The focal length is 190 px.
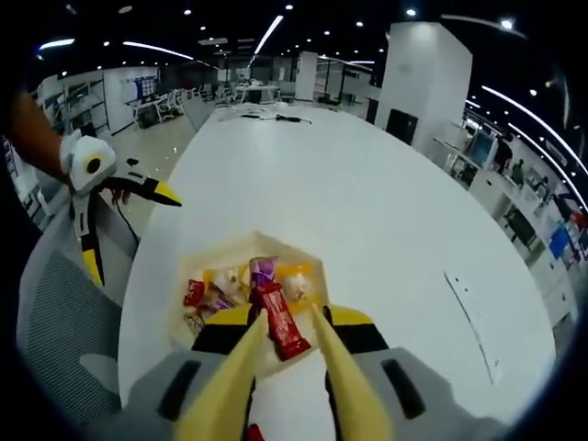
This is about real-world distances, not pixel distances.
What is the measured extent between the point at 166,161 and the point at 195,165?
2467 millimetres

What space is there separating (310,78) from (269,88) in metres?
1.504

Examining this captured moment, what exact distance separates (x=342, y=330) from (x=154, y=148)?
3.898 meters

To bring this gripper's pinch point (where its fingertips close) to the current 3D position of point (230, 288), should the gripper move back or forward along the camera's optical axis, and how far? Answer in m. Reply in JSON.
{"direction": "forward", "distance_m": 0.095}

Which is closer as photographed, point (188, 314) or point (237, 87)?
point (188, 314)

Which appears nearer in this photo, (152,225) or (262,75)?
(152,225)

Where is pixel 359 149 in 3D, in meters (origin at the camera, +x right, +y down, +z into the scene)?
(0.288, -0.306, 0.735)

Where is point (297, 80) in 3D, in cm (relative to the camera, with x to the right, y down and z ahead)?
(19.0, -433.6, 475.5)

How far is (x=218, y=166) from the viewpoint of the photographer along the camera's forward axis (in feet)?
1.695

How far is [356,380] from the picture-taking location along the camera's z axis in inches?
1.70

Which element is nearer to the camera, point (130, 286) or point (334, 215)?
point (130, 286)

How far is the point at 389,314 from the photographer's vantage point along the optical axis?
0.775 ft

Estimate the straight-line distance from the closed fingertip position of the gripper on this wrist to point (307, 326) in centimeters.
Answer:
11.6

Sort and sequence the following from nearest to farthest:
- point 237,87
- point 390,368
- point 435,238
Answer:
point 390,368, point 435,238, point 237,87

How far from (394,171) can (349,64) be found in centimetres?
605.0

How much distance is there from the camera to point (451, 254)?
0.330 meters

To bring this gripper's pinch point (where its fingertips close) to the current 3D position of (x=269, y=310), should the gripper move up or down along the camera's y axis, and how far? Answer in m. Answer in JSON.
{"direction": "down", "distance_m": 0.046}

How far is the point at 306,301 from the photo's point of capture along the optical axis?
23.1 cm

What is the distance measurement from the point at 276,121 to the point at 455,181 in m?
1.007

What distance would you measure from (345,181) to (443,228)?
1.007ft

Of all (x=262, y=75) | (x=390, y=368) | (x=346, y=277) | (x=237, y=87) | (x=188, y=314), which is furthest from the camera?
(x=262, y=75)

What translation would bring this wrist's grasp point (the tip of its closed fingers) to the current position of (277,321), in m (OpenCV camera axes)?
(-0.027, 0.057, 0.072)

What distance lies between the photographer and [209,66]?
4203mm

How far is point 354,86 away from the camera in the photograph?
4.567 m

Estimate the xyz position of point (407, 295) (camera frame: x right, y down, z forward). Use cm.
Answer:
(19.2, 12.0, 26.0)

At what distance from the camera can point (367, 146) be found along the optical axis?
78.9cm

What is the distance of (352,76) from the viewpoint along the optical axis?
441.0cm
